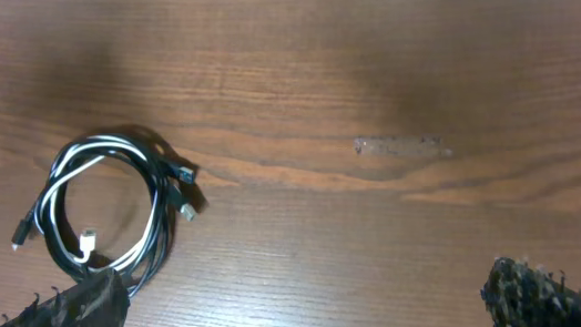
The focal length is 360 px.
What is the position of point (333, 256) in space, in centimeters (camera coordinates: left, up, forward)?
(-3.6, -7.9, 30.3)

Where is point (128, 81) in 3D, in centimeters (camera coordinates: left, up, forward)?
(15.9, 8.0, 35.6)

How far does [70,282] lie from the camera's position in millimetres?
326

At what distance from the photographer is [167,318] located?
310 mm

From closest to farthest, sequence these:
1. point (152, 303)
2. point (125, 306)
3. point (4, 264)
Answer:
point (125, 306) < point (152, 303) < point (4, 264)

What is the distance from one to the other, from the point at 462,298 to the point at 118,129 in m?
0.342

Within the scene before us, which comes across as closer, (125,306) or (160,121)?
(125,306)

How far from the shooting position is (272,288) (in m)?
0.304

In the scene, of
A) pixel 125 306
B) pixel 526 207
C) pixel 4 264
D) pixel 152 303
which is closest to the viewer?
pixel 125 306

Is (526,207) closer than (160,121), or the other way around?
(526,207)

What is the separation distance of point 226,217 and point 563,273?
280 millimetres

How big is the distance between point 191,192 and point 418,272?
208 mm

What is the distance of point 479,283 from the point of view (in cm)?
28.5

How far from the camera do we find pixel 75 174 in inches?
13.13

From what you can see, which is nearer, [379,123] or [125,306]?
[125,306]

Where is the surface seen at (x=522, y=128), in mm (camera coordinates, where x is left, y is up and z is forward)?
(-198, 30, 302)

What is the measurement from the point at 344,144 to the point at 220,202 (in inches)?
4.80

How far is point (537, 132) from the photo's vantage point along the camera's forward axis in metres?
0.300

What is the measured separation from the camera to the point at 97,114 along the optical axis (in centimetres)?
35.3

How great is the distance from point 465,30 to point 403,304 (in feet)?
0.810

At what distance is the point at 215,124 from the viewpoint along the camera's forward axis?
0.337 metres

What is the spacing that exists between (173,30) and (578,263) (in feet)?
1.353

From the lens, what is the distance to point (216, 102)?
0.340 m
